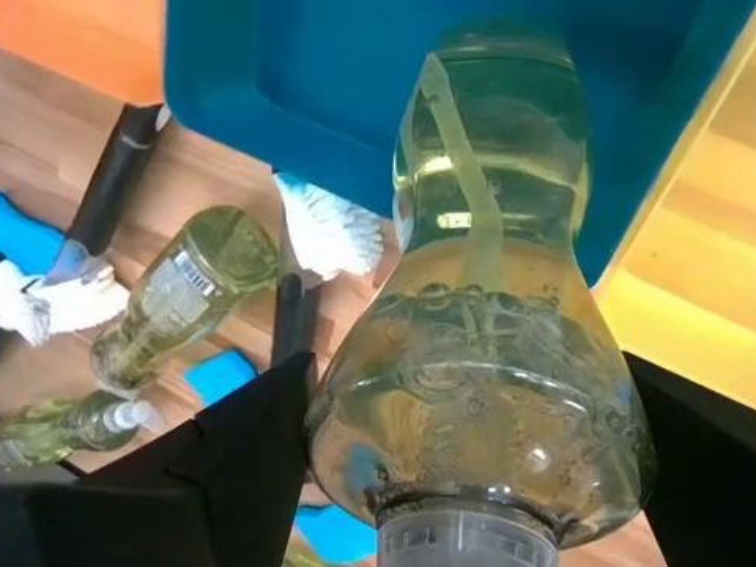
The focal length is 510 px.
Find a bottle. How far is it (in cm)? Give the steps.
Location: (213, 268)
Opposite edges: (150, 267), (203, 334)
Size in pixels = sqrt((203 - 150)^2 + (334 - 267)^2) = 85 px
Physical size: about 6.0 cm
Depth = focal length * physical size / size in pixels = 510 * 6.0 / 85 = 36.0 cm
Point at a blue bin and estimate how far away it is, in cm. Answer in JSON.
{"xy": [293, 70], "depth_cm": 32.2}
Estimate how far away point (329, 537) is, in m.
0.49
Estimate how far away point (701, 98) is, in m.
0.19
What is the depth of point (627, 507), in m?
0.09
